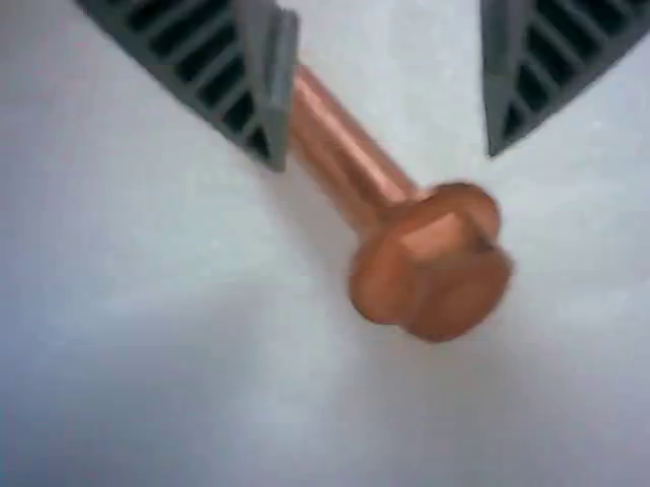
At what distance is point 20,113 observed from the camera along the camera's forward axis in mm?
131

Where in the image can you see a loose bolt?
(427,260)

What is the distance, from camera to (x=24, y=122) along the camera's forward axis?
0.13m
